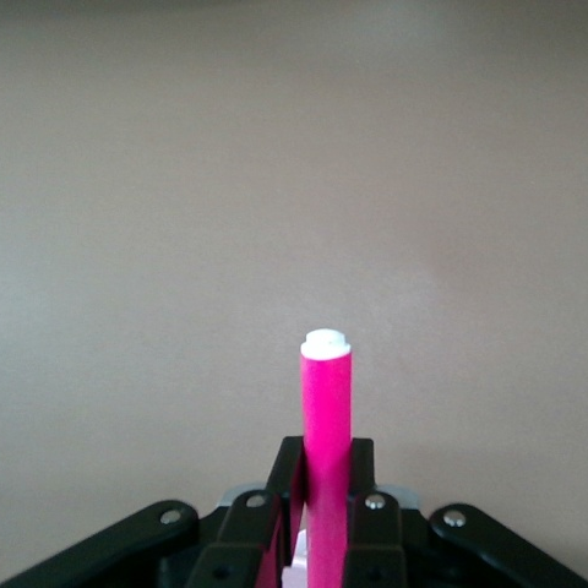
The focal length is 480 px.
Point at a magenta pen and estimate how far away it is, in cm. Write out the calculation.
Location: (325, 429)
Opposite edges: (306, 458), (349, 458)
Span in pixels = 349 − 306 = 43 px
True span ≈ 1.3 cm
Distance from the camera = focal length × true span / span in pixels = 480 × 1.3 / 43 = 14.5 cm
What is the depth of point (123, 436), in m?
0.33
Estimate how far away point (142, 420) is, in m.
0.33
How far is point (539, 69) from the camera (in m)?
0.36
